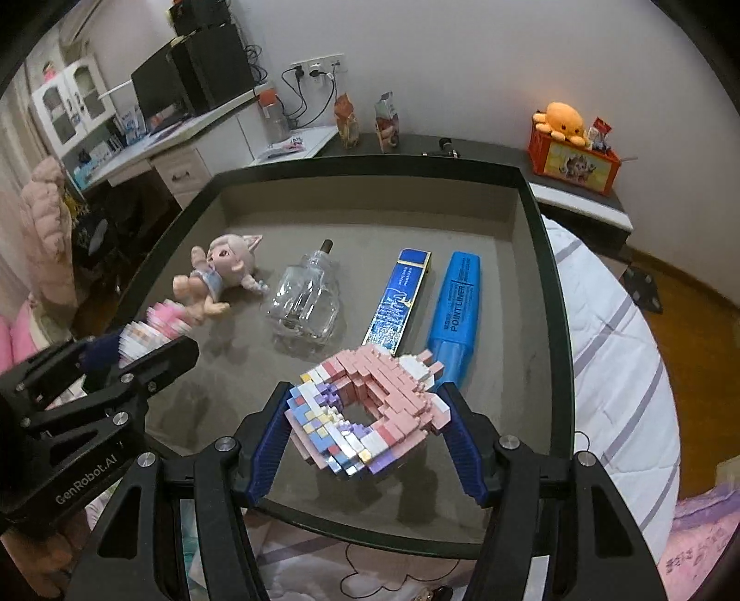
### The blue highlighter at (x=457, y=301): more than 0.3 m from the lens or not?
no

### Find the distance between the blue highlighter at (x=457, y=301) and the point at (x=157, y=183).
2.589 m

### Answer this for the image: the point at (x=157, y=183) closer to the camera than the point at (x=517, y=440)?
no

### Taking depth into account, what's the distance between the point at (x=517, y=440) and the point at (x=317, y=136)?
1.253 m

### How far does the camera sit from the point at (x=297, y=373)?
0.168 m

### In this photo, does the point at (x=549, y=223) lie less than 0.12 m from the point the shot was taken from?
no

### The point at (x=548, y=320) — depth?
0.117 m

